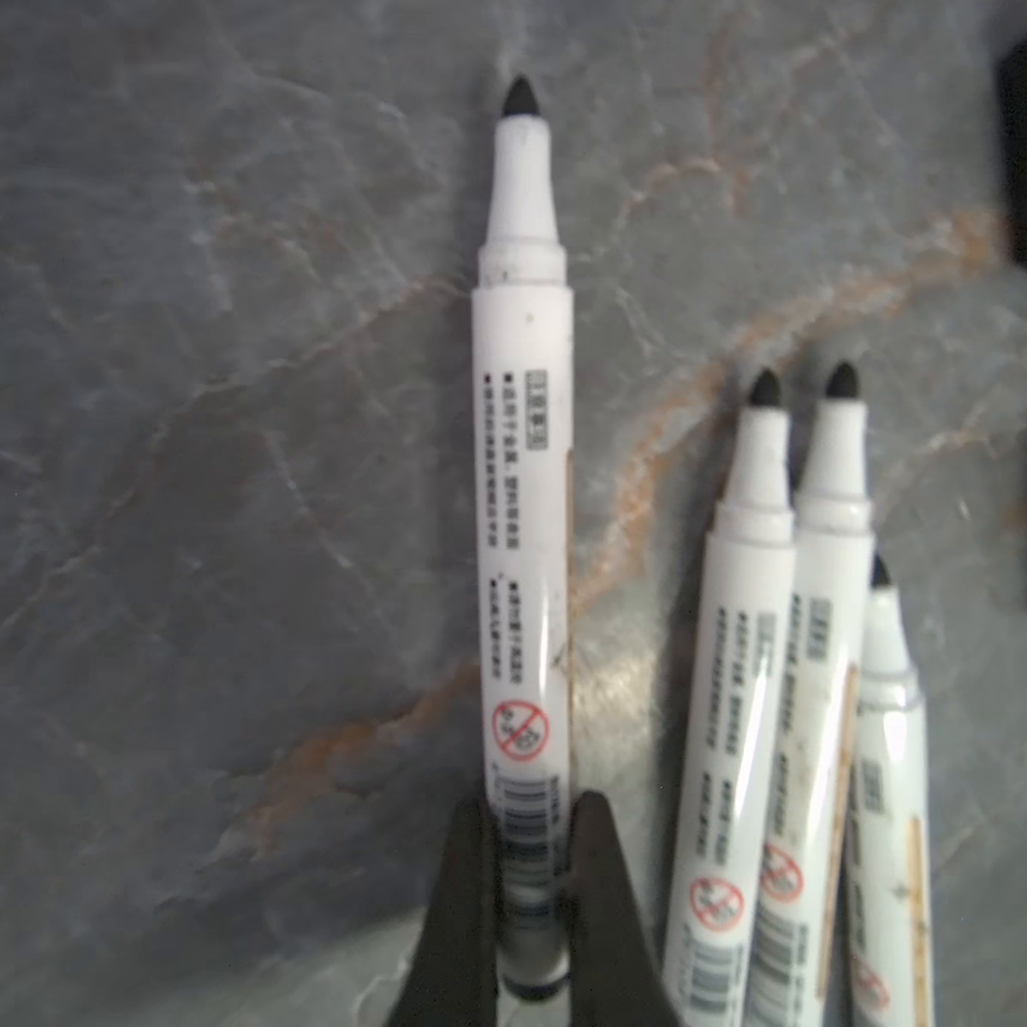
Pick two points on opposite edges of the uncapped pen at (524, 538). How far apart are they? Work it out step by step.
Actual size ≈ 1.2 cm
Endpoints: (477, 538), (568, 538)
Size in the image = 568 − 477 = 91 px
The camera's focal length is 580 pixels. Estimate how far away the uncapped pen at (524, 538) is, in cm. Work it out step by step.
Distance from the camera = focal length × actual size ÷ size in the image = 580 × 1.2 ÷ 91 = 7.6 cm
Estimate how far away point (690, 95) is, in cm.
8.7
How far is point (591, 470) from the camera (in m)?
0.093
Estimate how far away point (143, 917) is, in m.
0.090
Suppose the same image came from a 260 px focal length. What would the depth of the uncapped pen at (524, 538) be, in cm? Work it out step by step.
Distance from the camera = focal length × actual size ÷ size in the image = 260 × 1.2 ÷ 91 = 3.4 cm
